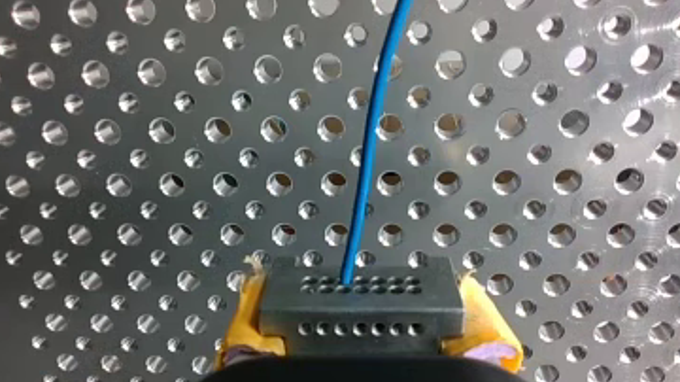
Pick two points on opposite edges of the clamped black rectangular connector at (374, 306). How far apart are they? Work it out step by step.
True size: about 4.5 cm
Opposite edges: (261, 306), (461, 306)
Size in the image = 461 - 261 = 200 px
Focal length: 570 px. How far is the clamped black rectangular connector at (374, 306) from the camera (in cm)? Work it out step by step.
Depth = focal length * true size / size in the image = 570 * 4.5 / 200 = 12.8 cm
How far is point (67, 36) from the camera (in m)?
0.191
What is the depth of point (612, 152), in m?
0.190
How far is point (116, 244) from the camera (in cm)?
22.1
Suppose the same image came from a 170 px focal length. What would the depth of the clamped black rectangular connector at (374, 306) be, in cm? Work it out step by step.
Depth = focal length * true size / size in the image = 170 * 4.5 / 200 = 3.8 cm
